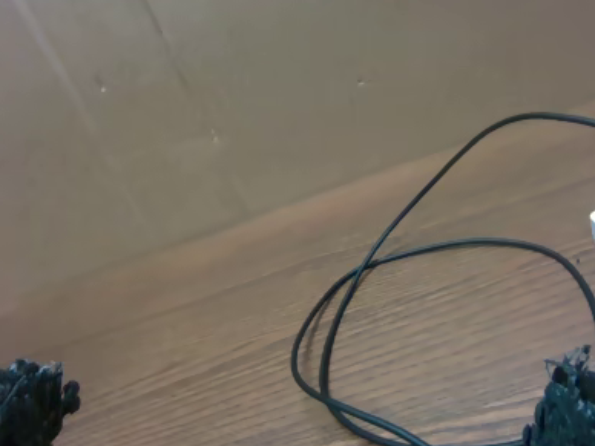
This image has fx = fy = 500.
Operator: Please compute the straight-line distance between the brown wall at x=203, y=71 and the spot at x=206, y=325. In cm, please. Format: JSON
Robot: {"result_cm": 29.6}
Operator: Checking: how far is the spot at x=373, y=324 from the spot at x=560, y=264? In cm, please. Format: JSON
Robot: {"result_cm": 14.4}
Operator: What distance is the brown wall at x=203, y=71 from the camera at? In cm, please. Format: JSON
Robot: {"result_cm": 58.3}
